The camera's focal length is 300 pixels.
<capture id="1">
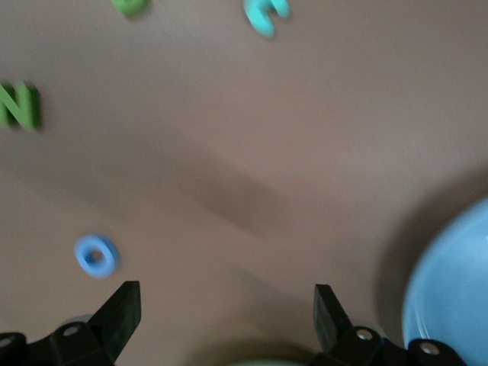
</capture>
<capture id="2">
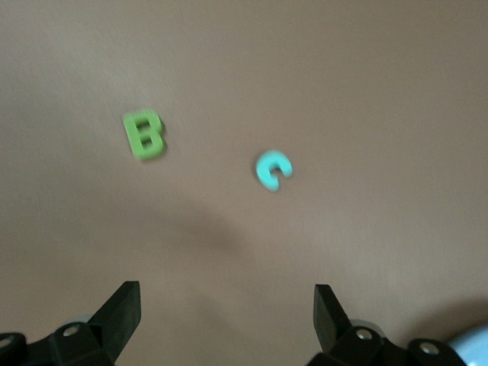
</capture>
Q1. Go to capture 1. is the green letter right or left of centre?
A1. left

